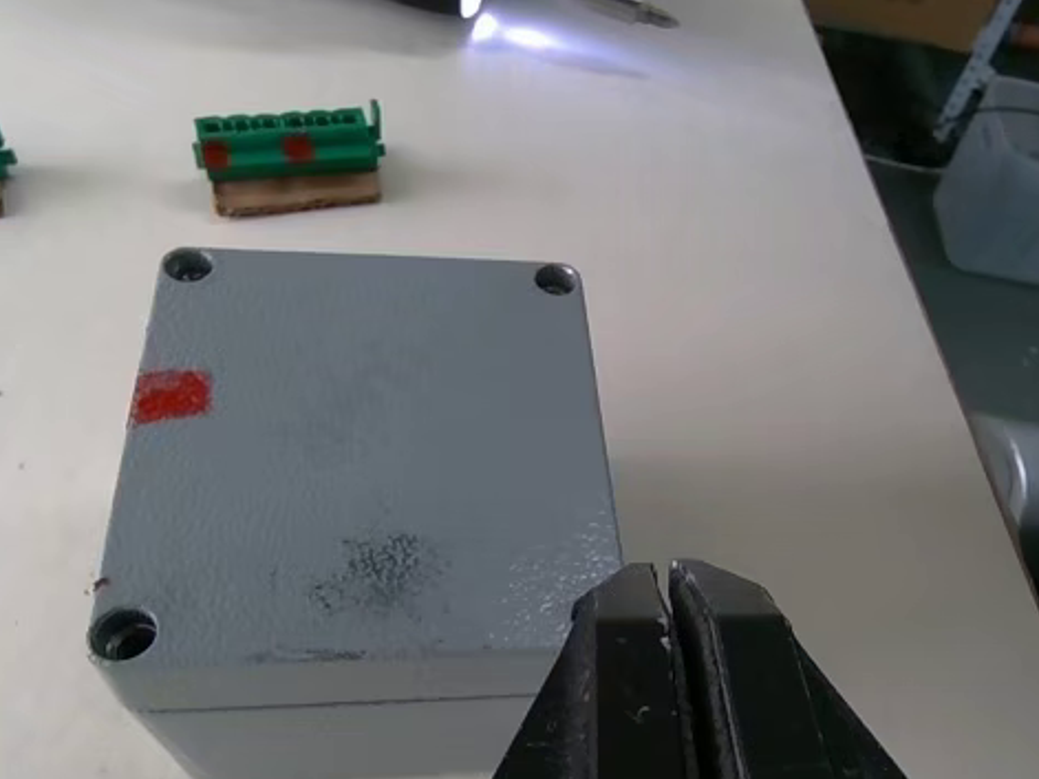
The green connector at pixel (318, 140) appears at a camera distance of 229 millimeters.
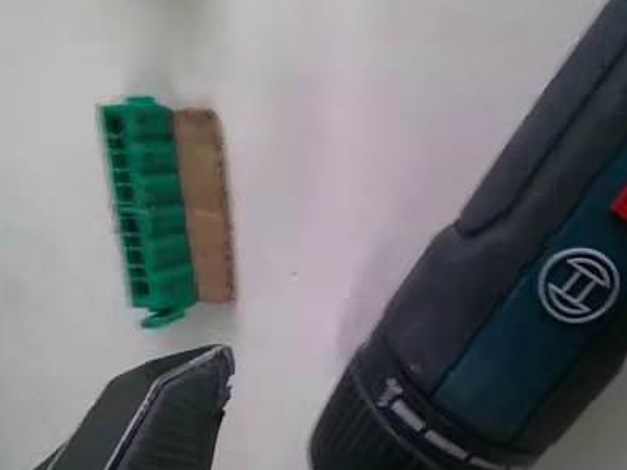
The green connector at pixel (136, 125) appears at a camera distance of 138 millimeters.
